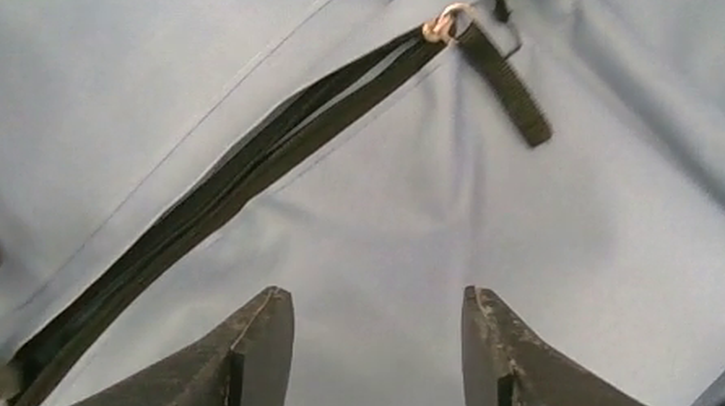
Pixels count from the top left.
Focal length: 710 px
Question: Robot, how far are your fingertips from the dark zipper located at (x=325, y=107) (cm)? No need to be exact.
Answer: My estimate: 10 cm.

